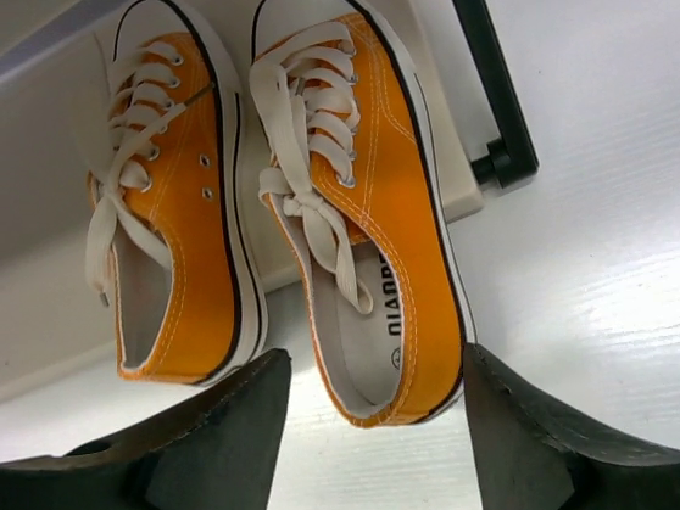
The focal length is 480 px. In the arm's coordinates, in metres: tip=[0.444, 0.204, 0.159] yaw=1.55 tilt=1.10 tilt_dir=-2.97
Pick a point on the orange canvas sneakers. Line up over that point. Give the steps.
Orange canvas sneakers: pixel (293, 219)
Where the gripper would land: (415, 363)
Gap right in the picture ≈ -0.045 m
Gap up in the picture ≈ 0.059 m
Picture right, in the arm's axes = (cos(yaw), sin(yaw)) = (cos(1.55), sin(1.55)) = (0.021, 1.000)
Picture up, in the arm's axes = (-sin(yaw), cos(yaw)) = (-1.000, 0.021)
Move = gap right × picture right + gap up × picture up = -0.045 × (0.021, 1.000) + 0.059 × (-1.000, 0.021) = (-0.060, -0.044) m
Goal = tip + move = (0.444, 0.204) + (-0.060, -0.044) = (0.384, 0.160) m
Distance to move = √((-0.060)² + (-0.044)²) = 0.074 m
Lined up to begin with (within 0.02 m)? 0.074 ≥ 0.02, so no
